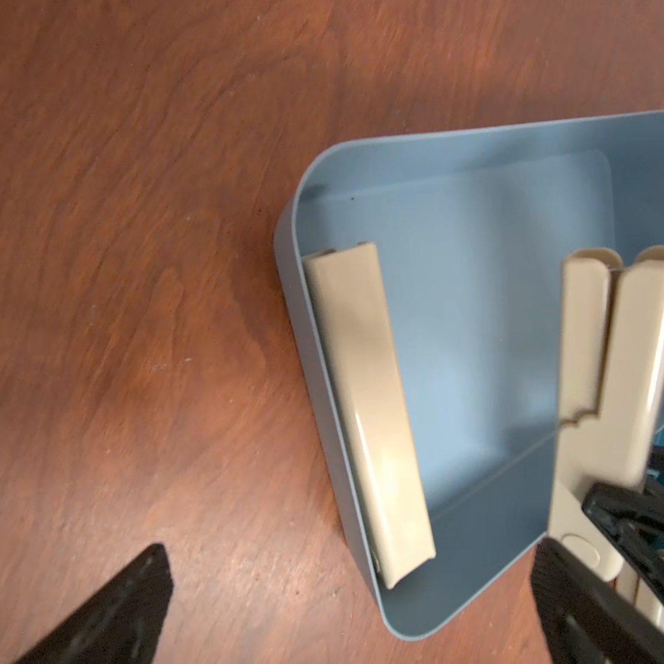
1. How far is the plain cream bar seen at (343,278) from me, looking through this camera? Reply in plain English.
5.0 inches or so.
2. How far is the light blue storage box from me, looking through this camera? Reply in plain English.
7.9 inches or so.
3. need distance the light blue storage box seen at (472,206) to the plain cream bar seen at (343,278)
Reply in plain English.
Somewhere around 4.3 inches.
4. What is the length of the plain cream bar seen at (343,278) at its widest or tallest, whichever is longer? Reply in plain English.
Best guess, 5.2 inches.
5. I'd like to know the width of the plain cream bar seen at (343,278). Reply in plain English.
Around 1.1 inches across.
